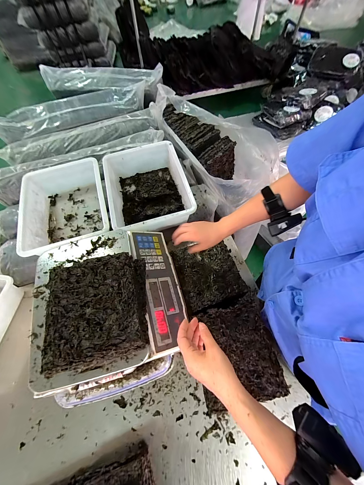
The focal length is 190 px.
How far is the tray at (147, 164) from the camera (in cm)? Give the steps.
Edges: (107, 202), (188, 182)
Physical size ≈ 31.1 cm
Apparent size = √((188 - 107)² + (202 - 182)²) = 83 px
Depth = focal length · physical size / apparent size = 190 · 31.1 / 83 = 71.2 cm
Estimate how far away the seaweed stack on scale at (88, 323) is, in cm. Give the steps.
Edges: (92, 258), (92, 370)
Physical size ≈ 23.2 cm
Apparent size = 370 - 258 = 112 px
Depth = focal length · physical size / apparent size = 190 · 23.2 / 112 = 39.4 cm
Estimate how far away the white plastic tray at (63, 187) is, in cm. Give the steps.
Edges: (96, 159), (17, 254)
Physical size ≈ 45.3 cm
Apparent size = √((96 - 17)² + (254 - 159)²) = 124 px
Depth = focal length · physical size / apparent size = 190 · 45.3 / 124 = 69.4 cm
